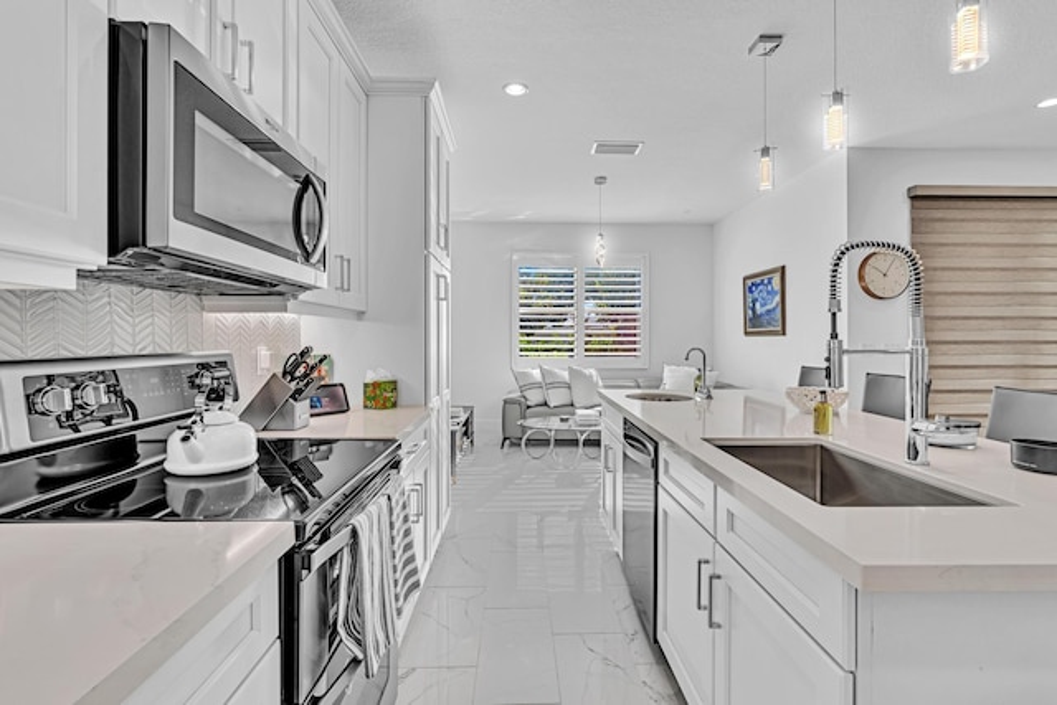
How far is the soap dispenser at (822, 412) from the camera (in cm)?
198.9
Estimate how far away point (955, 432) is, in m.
1.695
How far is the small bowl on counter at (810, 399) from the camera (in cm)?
249.8
